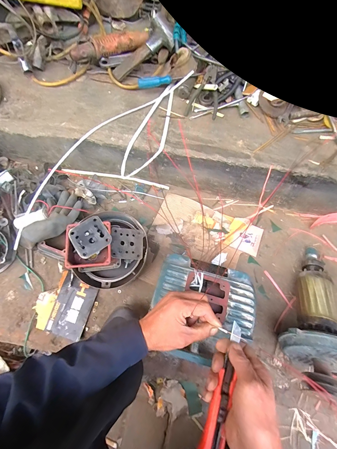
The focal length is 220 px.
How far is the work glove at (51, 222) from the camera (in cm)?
59.6
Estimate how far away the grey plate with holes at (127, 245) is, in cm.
54.7
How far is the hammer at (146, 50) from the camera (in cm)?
58.6
